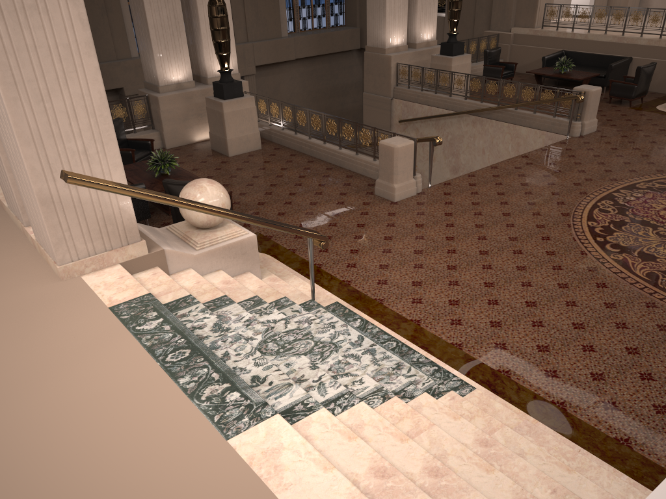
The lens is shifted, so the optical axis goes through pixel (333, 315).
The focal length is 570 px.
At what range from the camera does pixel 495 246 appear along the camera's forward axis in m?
7.05

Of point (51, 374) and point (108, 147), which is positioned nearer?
point (51, 374)

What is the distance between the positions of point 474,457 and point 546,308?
290 cm

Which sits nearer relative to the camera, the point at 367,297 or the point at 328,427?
the point at 328,427

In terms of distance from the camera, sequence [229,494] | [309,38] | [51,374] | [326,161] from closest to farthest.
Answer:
[229,494], [51,374], [326,161], [309,38]

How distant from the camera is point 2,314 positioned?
426 cm

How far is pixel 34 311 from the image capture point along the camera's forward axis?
4.28m

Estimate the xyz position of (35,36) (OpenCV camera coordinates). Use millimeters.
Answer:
(-2019, -1892, 3889)

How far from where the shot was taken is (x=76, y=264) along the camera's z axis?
4.68 metres

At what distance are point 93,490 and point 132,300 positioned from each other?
185cm

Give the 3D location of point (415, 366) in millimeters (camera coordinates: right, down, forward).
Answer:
(664, 417, 4625)

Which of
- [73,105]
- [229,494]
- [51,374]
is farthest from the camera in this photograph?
[73,105]

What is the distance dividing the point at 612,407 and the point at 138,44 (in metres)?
10.5

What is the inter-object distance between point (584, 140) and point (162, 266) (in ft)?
28.6

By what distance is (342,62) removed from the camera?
21461 millimetres

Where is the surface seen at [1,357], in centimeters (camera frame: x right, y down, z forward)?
(-220, 28, 380)

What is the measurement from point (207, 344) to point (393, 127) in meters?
11.7

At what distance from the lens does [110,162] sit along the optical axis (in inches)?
179

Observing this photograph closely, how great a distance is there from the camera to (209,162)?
1029 cm

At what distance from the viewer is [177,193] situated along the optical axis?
7032 millimetres

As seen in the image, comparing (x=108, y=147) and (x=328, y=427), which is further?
(x=108, y=147)

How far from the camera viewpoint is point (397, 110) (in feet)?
46.3

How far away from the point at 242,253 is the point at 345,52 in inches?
719
